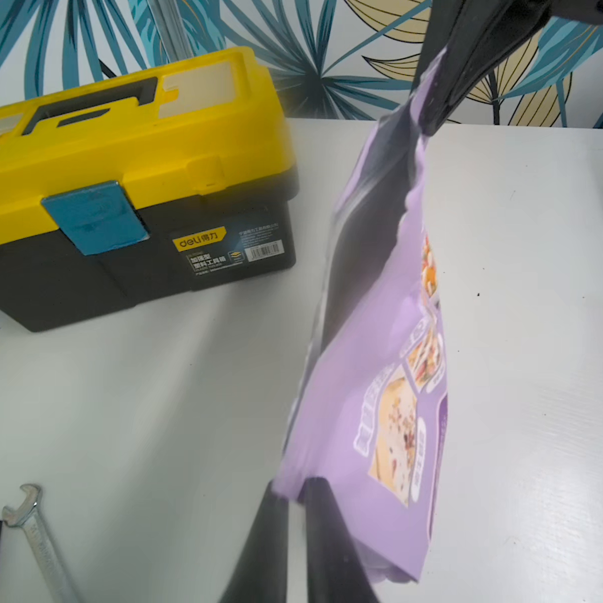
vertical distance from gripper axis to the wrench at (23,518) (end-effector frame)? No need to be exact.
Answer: 19 cm down
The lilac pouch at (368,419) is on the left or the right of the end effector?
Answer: Right
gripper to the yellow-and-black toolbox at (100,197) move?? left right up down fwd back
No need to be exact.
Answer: 16 cm to the left, then 3 cm up, then 23 cm forward
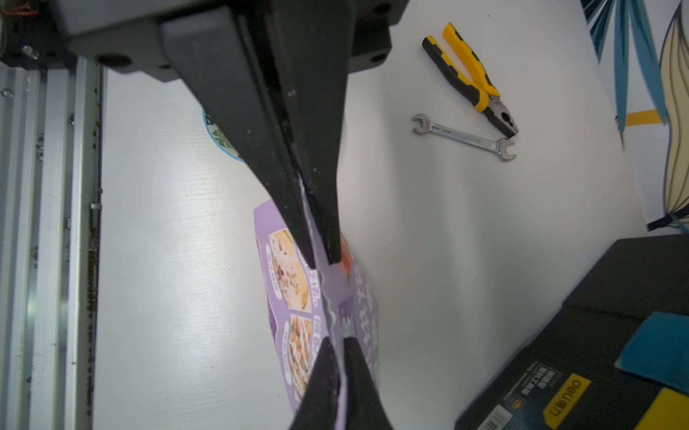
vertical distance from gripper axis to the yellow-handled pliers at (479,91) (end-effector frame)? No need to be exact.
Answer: 8 cm up
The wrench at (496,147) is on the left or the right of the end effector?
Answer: Right
